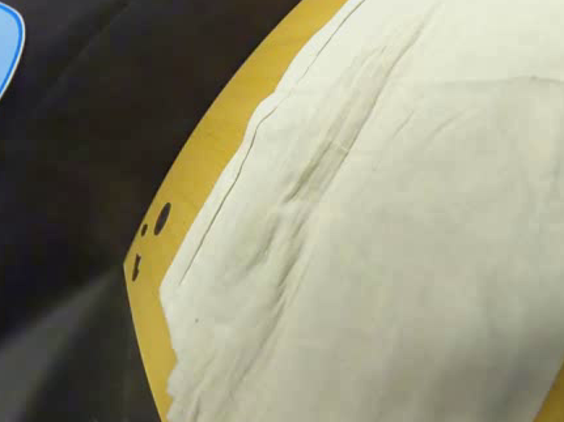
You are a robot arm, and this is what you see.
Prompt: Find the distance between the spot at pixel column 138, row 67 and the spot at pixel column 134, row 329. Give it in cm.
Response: 51.9 cm

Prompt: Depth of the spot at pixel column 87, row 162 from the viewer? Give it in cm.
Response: 66.6 cm

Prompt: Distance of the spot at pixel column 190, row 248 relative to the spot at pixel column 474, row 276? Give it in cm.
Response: 37.0 cm

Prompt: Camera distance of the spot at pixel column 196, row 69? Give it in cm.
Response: 68.9 cm

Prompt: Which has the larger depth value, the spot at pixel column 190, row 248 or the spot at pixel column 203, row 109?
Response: the spot at pixel column 203, row 109

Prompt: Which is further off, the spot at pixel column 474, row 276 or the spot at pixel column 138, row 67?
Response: the spot at pixel column 138, row 67

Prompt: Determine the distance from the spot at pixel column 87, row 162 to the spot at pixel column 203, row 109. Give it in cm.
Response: 23.1 cm

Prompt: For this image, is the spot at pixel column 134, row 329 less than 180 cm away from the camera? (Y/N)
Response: Y

